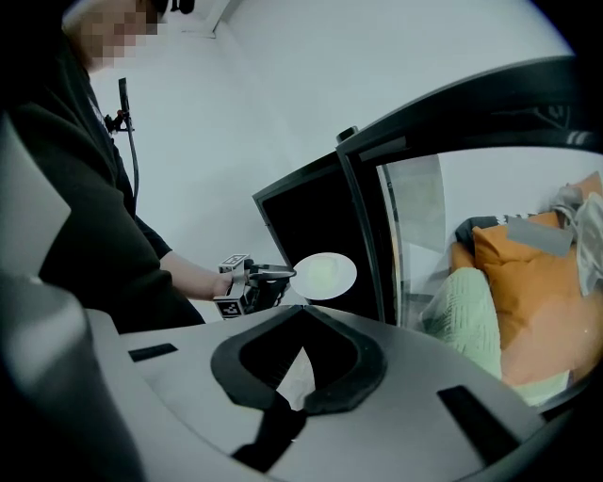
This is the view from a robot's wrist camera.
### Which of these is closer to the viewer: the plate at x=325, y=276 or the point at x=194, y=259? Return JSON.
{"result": "plate at x=325, y=276"}

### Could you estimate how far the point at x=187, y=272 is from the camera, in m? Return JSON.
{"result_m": 0.264}

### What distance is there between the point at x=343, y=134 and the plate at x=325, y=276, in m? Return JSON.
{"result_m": 0.269}

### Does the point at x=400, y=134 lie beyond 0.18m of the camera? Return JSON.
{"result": false}

